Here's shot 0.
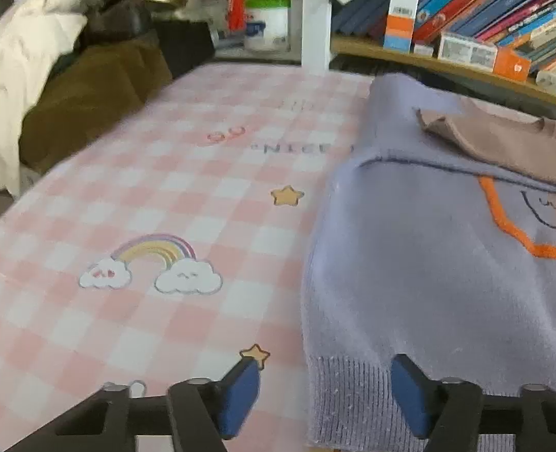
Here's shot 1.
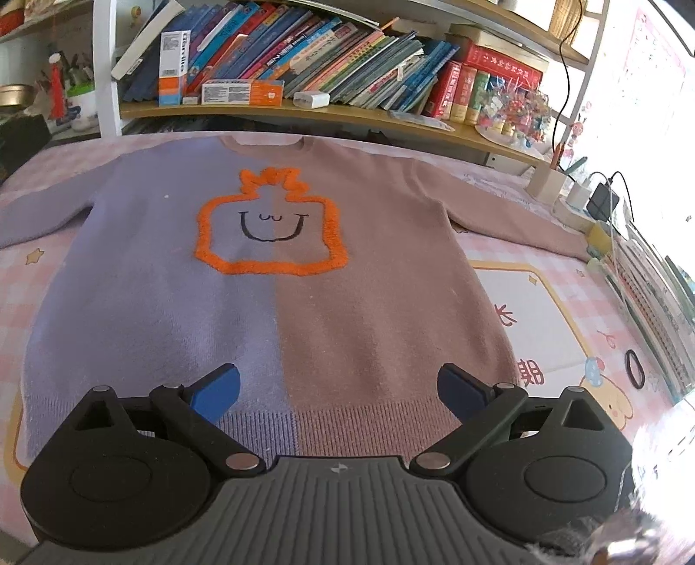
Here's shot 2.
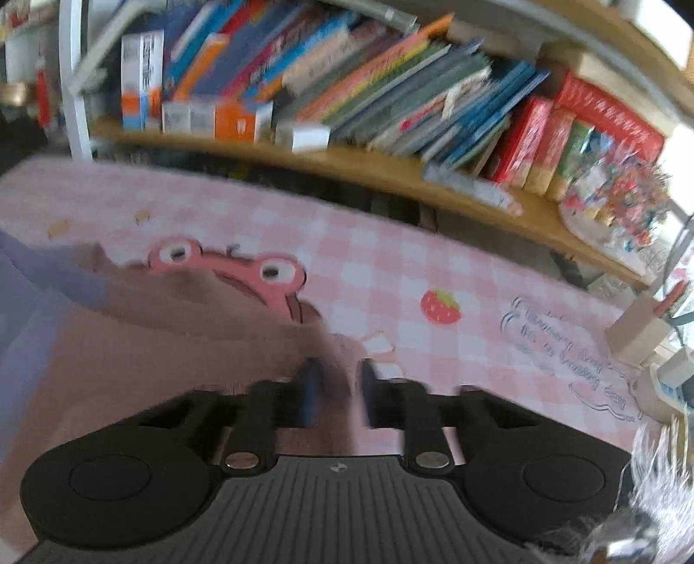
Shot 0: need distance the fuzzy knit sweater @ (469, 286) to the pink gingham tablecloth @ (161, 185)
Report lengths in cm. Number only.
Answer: 25.1
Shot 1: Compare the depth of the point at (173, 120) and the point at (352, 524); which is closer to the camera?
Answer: point at (352, 524)
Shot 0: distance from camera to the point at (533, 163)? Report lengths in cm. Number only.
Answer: 31.3
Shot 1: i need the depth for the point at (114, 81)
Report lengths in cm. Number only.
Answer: 37.3
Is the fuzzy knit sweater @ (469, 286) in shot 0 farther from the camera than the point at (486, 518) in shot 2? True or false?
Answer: True.
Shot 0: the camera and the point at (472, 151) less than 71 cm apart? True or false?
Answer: True.
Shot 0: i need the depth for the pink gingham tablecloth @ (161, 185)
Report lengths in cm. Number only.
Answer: 31.9
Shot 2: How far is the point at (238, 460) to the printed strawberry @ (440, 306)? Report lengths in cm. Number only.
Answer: 23.5
